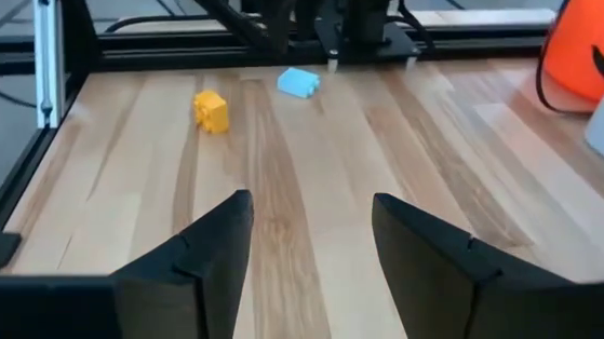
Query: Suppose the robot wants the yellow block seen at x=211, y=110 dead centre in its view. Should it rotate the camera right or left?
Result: left
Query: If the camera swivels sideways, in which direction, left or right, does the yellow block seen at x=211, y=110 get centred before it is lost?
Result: left
